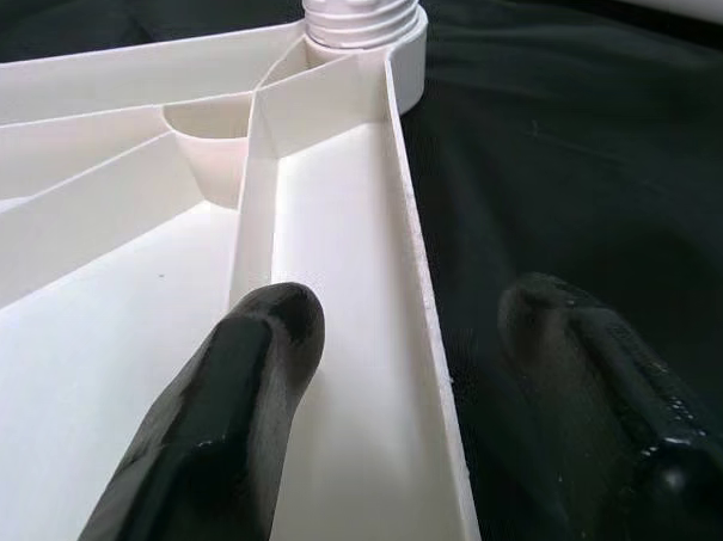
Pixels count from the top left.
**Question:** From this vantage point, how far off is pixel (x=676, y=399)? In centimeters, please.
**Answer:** Seen from the camera, pixel (x=676, y=399) lies at a depth of 6.1 cm.

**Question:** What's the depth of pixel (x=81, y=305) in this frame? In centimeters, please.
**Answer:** Pixel (x=81, y=305) is at a depth of 19.1 cm.

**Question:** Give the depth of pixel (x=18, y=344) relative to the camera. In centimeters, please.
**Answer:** The depth at pixel (x=18, y=344) is 18.0 cm.

